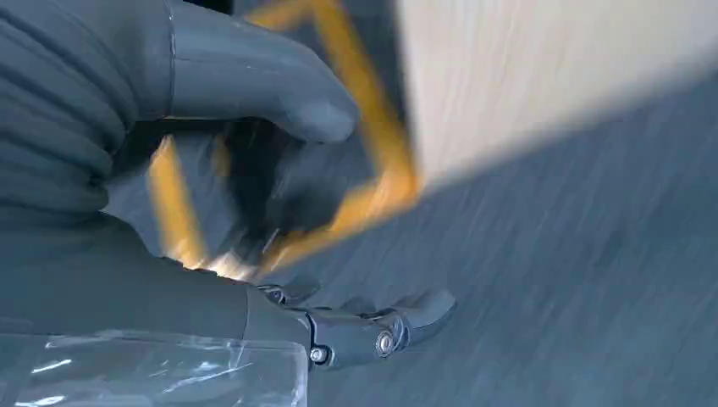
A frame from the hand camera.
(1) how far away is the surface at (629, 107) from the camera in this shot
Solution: Somewhere near 0.635 meters.
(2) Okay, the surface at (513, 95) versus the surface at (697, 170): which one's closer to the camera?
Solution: The surface at (513, 95) is closer.
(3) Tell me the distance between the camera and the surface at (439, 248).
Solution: It's 0.638 meters away.
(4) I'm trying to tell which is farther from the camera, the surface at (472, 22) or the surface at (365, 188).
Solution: The more distant is the surface at (365, 188).
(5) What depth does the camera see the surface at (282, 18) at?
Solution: That's 0.831 meters.
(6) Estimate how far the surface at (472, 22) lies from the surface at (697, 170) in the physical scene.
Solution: They're about 0.527 meters apart.
